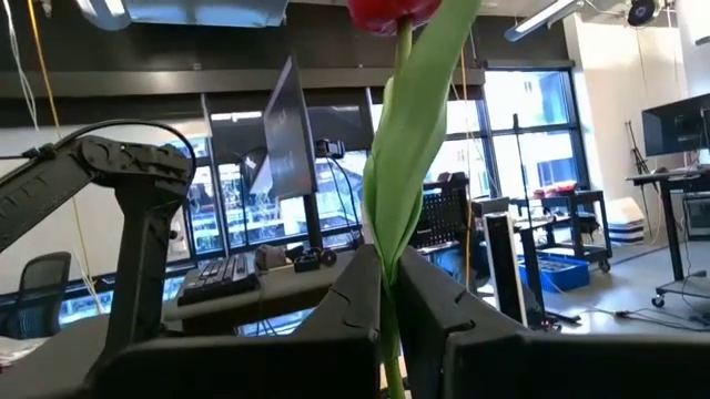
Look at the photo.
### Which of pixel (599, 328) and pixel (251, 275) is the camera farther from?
pixel (599, 328)

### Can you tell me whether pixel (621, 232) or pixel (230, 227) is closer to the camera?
pixel (230, 227)

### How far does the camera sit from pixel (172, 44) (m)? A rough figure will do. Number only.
3.0

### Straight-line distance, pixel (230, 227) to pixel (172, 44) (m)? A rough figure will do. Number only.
1.6

